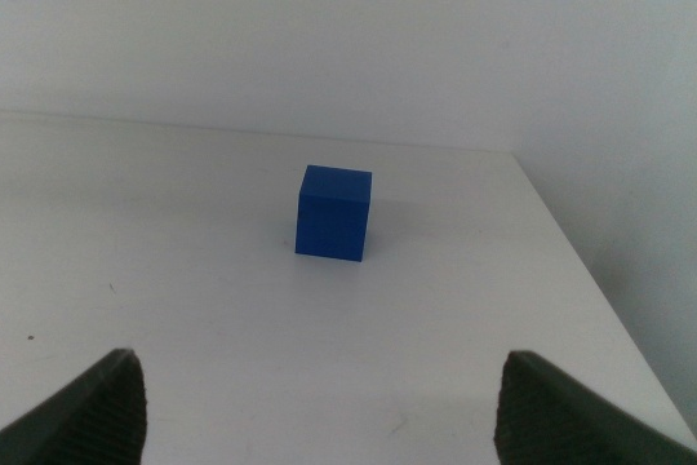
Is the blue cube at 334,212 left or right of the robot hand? Right.
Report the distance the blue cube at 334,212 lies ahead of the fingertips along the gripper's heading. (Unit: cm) About 29.9 centimetres.
